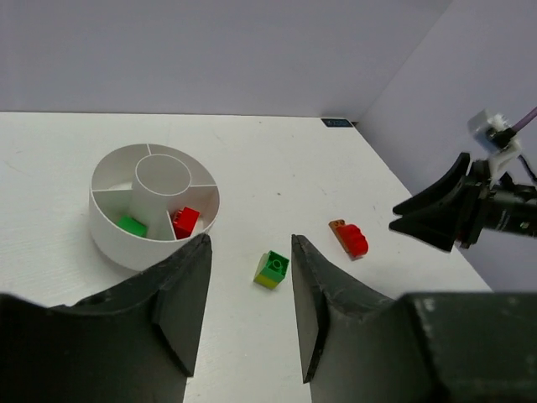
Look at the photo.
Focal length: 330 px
From the green lego @ (140, 228), the jaws are off to the right as seen in the photo.
Horizontally, the red lego @ (183, 218) falls on this side of the gripper in the photo: left
